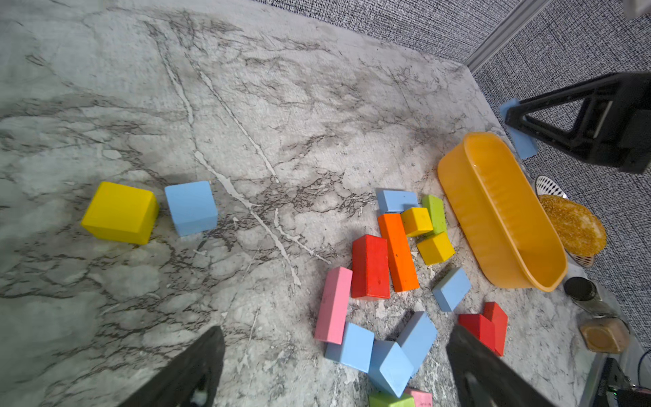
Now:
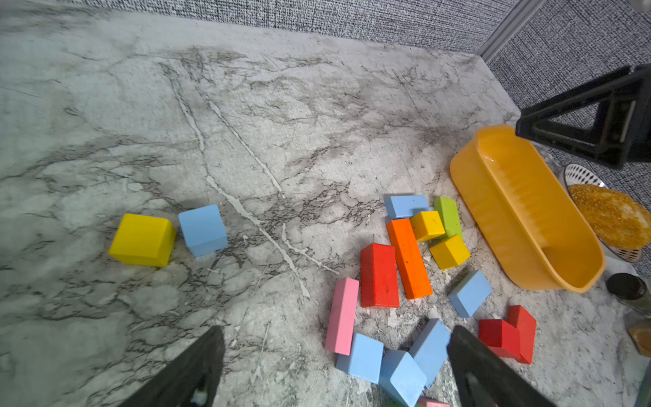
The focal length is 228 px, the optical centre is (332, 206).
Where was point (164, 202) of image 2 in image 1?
[146, 175]
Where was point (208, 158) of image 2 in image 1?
[197, 132]
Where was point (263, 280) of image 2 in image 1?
[253, 266]
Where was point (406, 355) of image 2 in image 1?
[395, 346]
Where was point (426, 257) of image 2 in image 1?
[413, 253]
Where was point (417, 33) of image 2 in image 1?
[412, 34]
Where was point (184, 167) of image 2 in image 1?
[170, 138]
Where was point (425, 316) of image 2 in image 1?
[411, 309]
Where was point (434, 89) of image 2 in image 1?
[426, 91]
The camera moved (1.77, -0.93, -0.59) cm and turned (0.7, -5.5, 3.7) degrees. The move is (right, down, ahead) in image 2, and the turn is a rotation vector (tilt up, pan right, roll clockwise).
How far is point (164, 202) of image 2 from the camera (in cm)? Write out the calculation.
In image 1: (146, 175)
Lens distortion: small
Corrected for the turn = (146, 175) rotated by (-0.7, 5.5, -3.7) degrees = (179, 190)
Shift in x = 179 - 164 = 15 px
Pixels from centre = 179 - 332 = -153 px
Depth = (focal length * move right - pixels from centre * move ahead) / shift = (228 * 1.77 - (-153) * (-0.59)) / 15 = (403.56 - 90.27) / 15 = 313.29 / 15 = 20.9 cm
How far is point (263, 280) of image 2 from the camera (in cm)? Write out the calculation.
In image 1: (253, 266)
Lens distortion: small
Corrected for the turn = (253, 266) rotated by (-0.7, 5.5, -3.7) degrees = (281, 271)
Shift in x = 281 - 263 = 18 px
Pixels from centre = 281 - 332 = -51 px
Depth = (focal length * move right - pixels from centre * move ahead) / shift = (228 * 1.77 - (-51) * (-0.59)) / 18 = (403.56 - 30.09) / 18 = 373.47 / 18 = 20.7 cm
